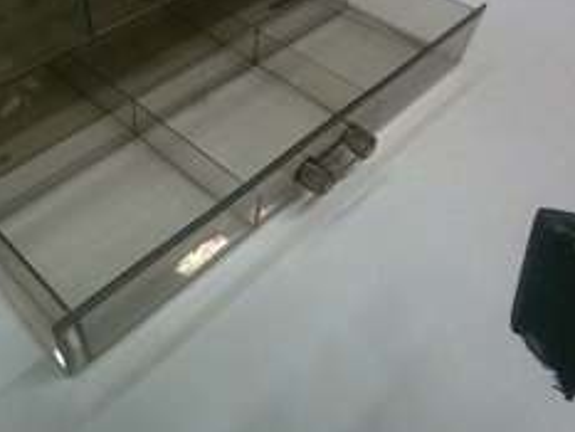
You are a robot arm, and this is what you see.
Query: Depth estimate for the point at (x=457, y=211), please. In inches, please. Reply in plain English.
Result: Measured from the camera, the point at (x=457, y=211) is 8.3in away.
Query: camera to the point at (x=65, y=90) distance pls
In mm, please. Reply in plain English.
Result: The point at (x=65, y=90) is at a depth of 225mm.
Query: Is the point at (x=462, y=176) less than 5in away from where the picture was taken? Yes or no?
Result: no
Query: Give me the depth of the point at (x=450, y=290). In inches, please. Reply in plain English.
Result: The point at (x=450, y=290) is at a depth of 7.4in.
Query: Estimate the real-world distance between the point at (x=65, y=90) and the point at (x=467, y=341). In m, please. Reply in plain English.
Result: Going straight from the point at (x=65, y=90) to the point at (x=467, y=341) covers 0.187m.
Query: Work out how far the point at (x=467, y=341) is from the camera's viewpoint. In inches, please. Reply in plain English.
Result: The estimated depth of the point at (x=467, y=341) from the camera is 6.9in.
